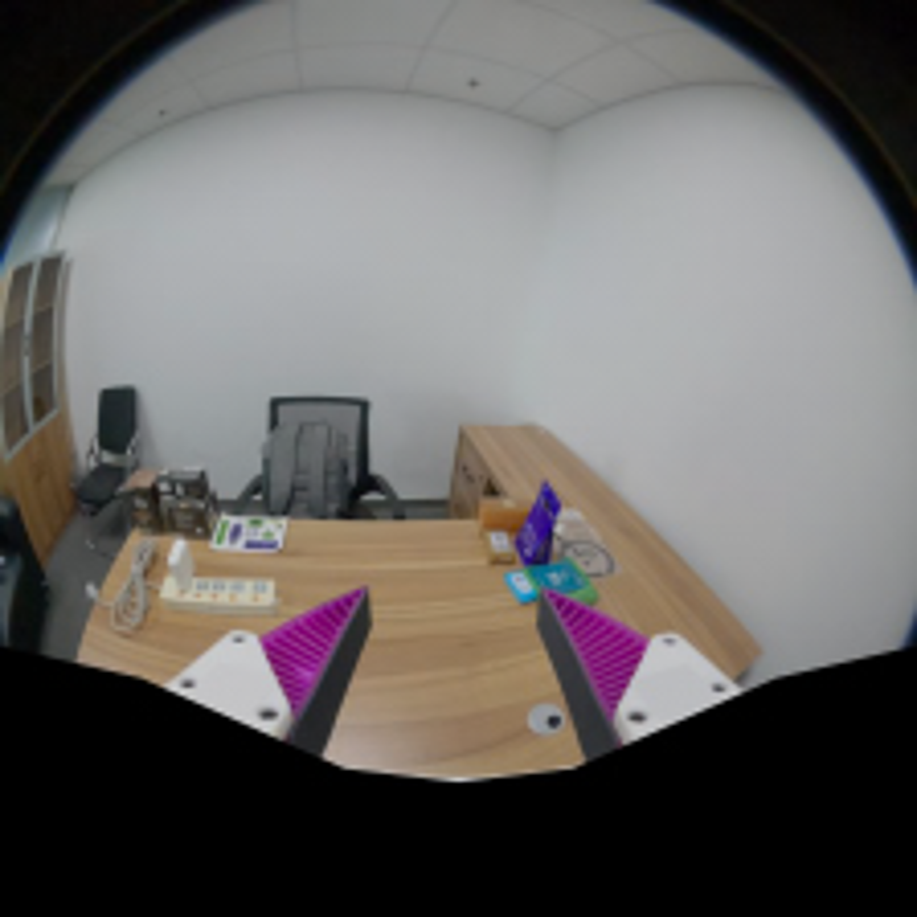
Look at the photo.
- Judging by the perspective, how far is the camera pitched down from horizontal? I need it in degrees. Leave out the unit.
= 25
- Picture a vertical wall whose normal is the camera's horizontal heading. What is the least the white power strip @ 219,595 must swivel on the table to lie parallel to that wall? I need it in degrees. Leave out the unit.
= 18
